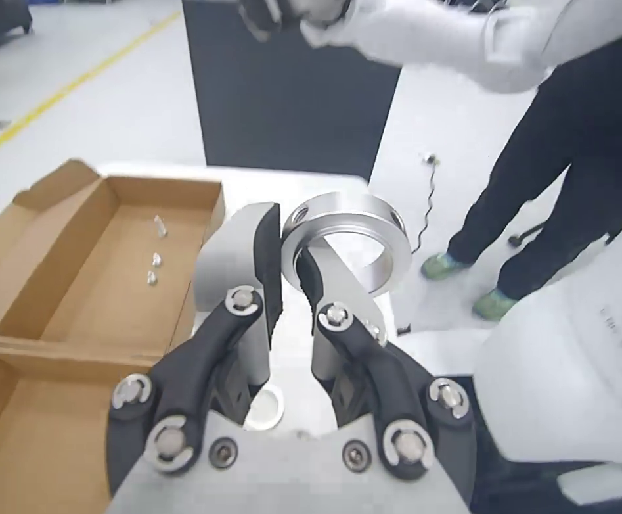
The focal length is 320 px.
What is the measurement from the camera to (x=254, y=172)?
0.676 m

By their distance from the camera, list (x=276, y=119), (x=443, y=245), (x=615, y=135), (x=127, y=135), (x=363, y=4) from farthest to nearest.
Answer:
1. (x=127, y=135)
2. (x=443, y=245)
3. (x=276, y=119)
4. (x=615, y=135)
5. (x=363, y=4)

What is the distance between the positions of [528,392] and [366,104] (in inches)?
41.81

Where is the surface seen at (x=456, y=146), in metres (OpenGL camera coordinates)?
(1.051, 0.791, -2.261)

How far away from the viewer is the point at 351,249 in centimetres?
56.0

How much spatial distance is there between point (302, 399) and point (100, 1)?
21.224 feet

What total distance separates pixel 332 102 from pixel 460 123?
1850mm

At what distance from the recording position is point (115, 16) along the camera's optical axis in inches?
145.17

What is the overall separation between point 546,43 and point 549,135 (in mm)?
546

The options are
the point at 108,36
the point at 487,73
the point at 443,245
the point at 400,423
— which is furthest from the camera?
the point at 108,36

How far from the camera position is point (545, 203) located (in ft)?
6.293

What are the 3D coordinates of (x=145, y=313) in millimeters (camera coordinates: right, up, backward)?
(-236, -82, -436)

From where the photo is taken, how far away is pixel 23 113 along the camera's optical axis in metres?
1.979

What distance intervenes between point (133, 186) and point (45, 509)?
46.2 cm

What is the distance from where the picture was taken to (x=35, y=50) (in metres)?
2.733

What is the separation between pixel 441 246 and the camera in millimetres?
1617

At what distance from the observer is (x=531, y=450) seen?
0.357m

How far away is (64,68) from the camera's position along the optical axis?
2.526 meters

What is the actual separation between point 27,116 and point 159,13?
319.4 cm

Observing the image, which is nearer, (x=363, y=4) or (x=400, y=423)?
(x=400, y=423)

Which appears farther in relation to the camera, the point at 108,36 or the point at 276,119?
the point at 108,36

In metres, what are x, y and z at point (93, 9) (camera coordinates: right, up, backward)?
(-3.092, 3.519, -3.836)

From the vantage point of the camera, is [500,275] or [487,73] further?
[500,275]
